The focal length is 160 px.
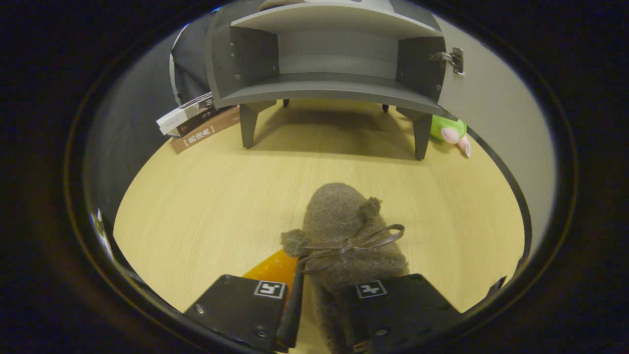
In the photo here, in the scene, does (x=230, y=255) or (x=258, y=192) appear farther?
(x=258, y=192)

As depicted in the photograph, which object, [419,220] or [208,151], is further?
[208,151]

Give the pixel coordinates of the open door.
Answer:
(491, 108)

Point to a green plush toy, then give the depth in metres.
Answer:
(449,130), 0.262 metres

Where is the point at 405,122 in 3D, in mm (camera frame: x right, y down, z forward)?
(265, -215, 411)

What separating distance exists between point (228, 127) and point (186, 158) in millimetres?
157

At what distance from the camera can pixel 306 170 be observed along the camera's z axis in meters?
0.26

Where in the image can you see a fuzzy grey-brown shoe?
[344,231]

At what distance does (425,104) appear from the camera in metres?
0.17

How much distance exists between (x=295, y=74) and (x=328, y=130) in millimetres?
211

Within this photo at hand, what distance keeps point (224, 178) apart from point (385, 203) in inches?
10.26

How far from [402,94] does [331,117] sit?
237 mm

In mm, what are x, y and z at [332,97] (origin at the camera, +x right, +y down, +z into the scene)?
(17, -131, 184)

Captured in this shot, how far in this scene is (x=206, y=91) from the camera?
510mm

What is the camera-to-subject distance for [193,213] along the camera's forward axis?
0.619 ft

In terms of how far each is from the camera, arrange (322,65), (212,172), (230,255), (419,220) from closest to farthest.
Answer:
(230,255) < (419,220) < (212,172) < (322,65)

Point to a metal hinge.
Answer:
(452, 58)

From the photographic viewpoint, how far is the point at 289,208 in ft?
0.67

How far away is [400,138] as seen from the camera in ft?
1.11

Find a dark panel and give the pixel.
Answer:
[189, 59]

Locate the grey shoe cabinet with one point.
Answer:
[329, 91]

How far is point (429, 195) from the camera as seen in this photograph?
212 millimetres

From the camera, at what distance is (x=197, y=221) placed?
7.08 inches
